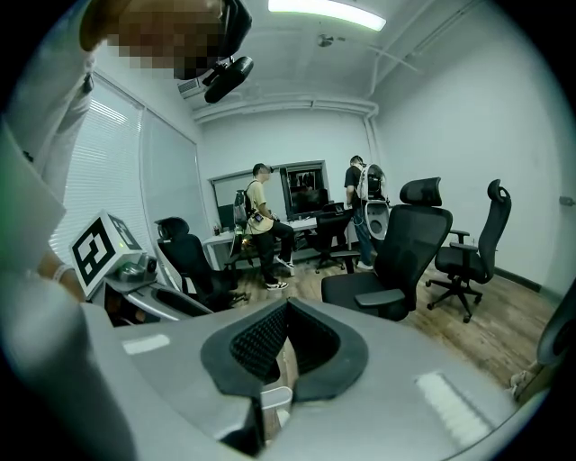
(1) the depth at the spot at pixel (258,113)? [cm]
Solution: about 205.6 cm
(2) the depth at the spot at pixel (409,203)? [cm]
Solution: about 73.7 cm
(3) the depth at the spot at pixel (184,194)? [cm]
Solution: about 157.7 cm
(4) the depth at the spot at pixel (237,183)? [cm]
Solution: about 242.2 cm
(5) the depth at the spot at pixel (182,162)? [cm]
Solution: about 151.4 cm
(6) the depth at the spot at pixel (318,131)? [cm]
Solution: about 222.2 cm
